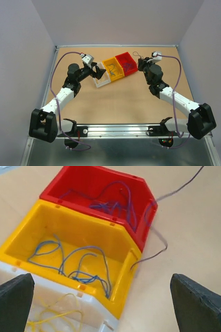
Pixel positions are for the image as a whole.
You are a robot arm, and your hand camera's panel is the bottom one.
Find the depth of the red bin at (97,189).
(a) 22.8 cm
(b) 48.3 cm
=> (b) 48.3 cm
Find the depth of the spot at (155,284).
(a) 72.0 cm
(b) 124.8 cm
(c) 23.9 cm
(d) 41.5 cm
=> (d) 41.5 cm
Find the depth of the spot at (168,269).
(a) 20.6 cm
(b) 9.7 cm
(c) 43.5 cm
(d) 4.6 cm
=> (c) 43.5 cm
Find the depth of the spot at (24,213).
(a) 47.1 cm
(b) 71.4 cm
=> (a) 47.1 cm
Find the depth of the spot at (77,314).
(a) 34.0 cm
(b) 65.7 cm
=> (a) 34.0 cm
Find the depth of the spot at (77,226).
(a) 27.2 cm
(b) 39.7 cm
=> (b) 39.7 cm
